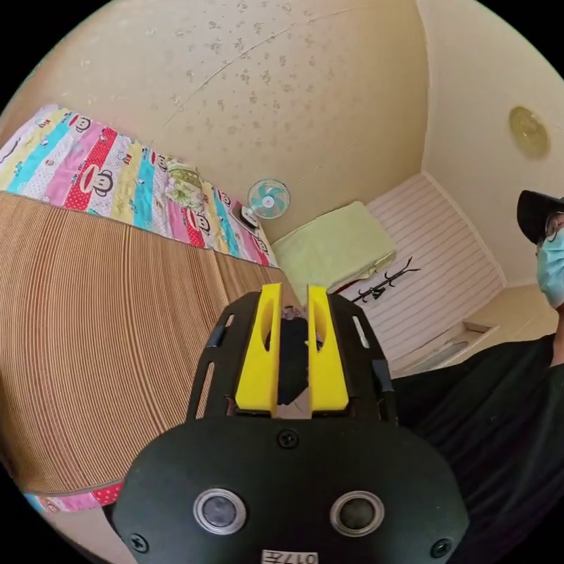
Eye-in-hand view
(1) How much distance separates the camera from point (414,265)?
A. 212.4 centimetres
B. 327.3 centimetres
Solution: A
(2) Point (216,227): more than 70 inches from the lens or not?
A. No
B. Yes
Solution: A
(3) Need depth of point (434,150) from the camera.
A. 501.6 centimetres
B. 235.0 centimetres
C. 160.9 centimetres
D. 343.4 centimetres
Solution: C
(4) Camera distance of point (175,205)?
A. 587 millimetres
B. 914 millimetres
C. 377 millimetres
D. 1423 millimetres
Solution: B
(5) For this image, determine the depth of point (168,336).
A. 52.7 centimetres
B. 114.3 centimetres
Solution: A
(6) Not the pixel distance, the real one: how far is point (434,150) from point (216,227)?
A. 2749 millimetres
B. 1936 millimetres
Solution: A
